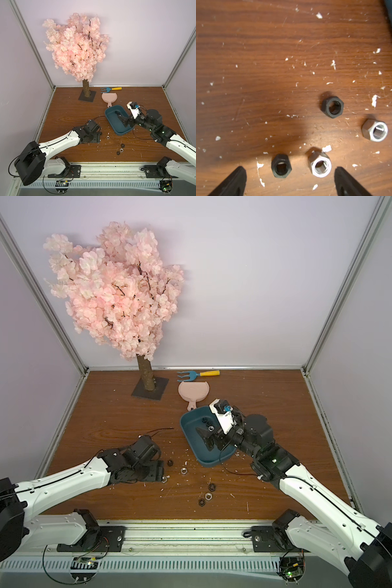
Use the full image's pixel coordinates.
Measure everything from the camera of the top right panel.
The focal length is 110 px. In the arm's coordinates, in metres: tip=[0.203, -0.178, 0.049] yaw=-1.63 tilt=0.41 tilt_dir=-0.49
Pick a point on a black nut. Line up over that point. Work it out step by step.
Black nut: pixel (281, 167)
Spot straight below the gripper: (283, 150)
Offset right in the picture ≈ -0.003 m
Offset up in the picture ≈ -0.015 m
Picture right, in the arm's axes = (cos(yaw), sin(yaw)) = (cos(-1.63), sin(-1.63)) = (-0.059, -0.998)
Picture up, in the arm's axes = (-sin(yaw), cos(yaw)) = (0.998, -0.059)
Move = offset right · picture right + offset up · picture up = -0.003 · (-0.059, -0.998) + (-0.015) · (0.998, -0.059) = (-0.015, 0.004) m
Goal = tip + move = (0.203, -0.178) + (-0.015, 0.004) = (0.188, -0.174) m
Distance to move = √((-0.015)² + 0.004²) = 0.016 m
Lined up to begin with (within 0.02 m)? 0.016 < 0.02, so yes
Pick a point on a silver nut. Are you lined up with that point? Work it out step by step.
Silver nut: pixel (319, 166)
Spot straight below the gripper: (283, 150)
Offset right in the picture ≈ 0.042 m
Offset up in the picture ≈ -0.020 m
Picture right, in the arm's axes = (cos(yaw), sin(yaw)) = (cos(-1.63), sin(-1.63)) = (-0.059, -0.998)
Picture up, in the arm's axes = (-sin(yaw), cos(yaw)) = (0.998, -0.059)
Move = offset right · picture right + offset up · picture up = 0.042 · (-0.059, -0.998) + (-0.020) · (0.998, -0.059) = (-0.022, -0.041) m
Goal = tip + move = (0.203, -0.178) + (-0.022, -0.041) = (0.181, -0.219) m
Distance to move = √((-0.022)² + (-0.041)²) = 0.047 m
Lined up (within 0.02 m)? 0.047 ≥ 0.02, so no
